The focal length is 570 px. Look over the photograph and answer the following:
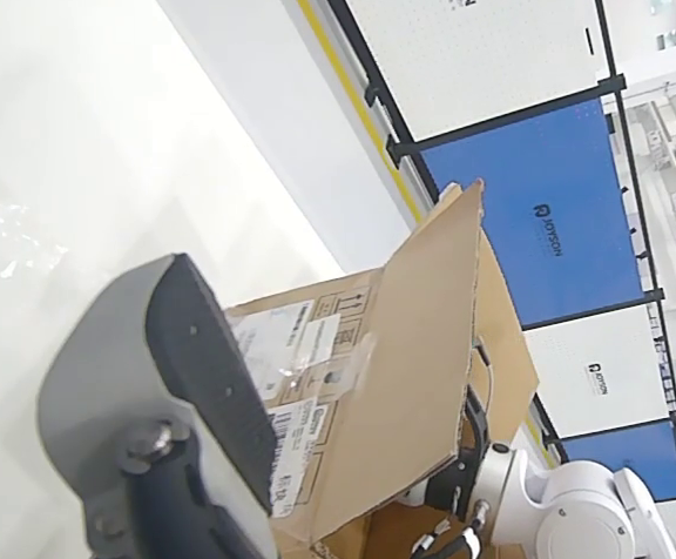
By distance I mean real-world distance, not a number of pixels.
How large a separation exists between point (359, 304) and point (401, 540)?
317mm

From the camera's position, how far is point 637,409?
148.29 inches

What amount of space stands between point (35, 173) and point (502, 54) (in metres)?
2.333

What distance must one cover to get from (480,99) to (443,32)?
0.348 metres

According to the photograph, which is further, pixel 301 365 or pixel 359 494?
pixel 301 365

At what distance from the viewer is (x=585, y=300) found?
319.2 centimetres

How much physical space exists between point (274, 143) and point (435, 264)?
1.623 metres

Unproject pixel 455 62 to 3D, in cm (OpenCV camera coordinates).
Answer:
(50.9, -96.9, 243.9)

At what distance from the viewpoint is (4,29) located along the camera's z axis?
422mm

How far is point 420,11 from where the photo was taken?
2334mm

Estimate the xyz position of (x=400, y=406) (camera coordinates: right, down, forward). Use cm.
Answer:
(3.3, 6.8, 30.0)

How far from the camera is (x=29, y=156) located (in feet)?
1.379

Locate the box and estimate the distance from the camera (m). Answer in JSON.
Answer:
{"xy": [413, 352], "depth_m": 0.326}

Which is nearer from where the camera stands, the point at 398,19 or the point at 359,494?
the point at 359,494

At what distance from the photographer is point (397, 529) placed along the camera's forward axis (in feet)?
2.048

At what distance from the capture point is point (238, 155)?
617mm

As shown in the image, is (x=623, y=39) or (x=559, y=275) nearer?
(x=559, y=275)

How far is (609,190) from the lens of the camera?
8.784 feet
